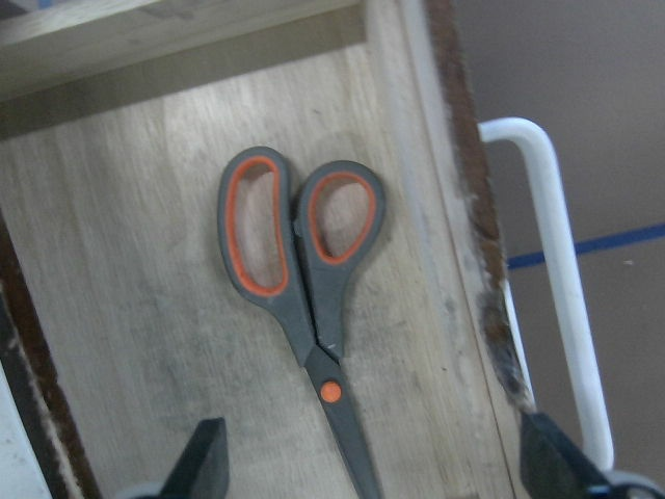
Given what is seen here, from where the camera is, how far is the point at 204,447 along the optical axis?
0.125 metres

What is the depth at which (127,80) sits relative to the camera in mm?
248

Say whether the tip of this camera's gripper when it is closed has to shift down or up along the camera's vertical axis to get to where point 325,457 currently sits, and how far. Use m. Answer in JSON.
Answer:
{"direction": "down", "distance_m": 0.056}

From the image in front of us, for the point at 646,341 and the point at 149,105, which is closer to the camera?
the point at 149,105

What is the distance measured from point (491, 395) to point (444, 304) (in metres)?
0.044

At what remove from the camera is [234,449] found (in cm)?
26.6

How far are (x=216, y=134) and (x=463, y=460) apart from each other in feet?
0.717

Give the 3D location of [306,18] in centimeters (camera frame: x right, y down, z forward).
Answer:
(-1.4, -11.7, 24.2)

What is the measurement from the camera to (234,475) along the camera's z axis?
26.8 cm

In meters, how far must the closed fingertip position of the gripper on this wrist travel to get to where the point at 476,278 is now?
0.082

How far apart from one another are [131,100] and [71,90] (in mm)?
32

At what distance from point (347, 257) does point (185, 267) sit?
0.284 feet

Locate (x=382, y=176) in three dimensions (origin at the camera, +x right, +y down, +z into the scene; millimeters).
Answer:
(25, -39, 248)

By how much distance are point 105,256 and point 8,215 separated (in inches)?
2.19

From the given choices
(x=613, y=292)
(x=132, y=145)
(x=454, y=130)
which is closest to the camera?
(x=454, y=130)

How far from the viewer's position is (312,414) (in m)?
0.263

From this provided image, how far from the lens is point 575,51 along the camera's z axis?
1.141 ft

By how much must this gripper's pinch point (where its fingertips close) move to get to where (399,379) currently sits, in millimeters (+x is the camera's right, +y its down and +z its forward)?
(23, 12, 101)

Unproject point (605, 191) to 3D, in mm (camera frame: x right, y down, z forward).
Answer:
(200, -44, 355)

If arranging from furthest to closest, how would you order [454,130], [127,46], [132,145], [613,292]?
1. [613,292]
2. [132,145]
3. [127,46]
4. [454,130]

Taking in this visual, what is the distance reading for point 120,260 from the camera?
0.845 ft

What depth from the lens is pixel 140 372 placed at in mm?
263

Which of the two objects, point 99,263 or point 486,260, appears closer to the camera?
point 486,260

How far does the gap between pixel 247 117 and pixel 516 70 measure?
0.215 meters

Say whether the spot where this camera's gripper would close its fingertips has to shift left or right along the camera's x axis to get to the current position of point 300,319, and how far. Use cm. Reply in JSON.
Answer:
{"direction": "left", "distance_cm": 2.9}

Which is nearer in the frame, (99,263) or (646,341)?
(99,263)

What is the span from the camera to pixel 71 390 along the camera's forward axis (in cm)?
26.4
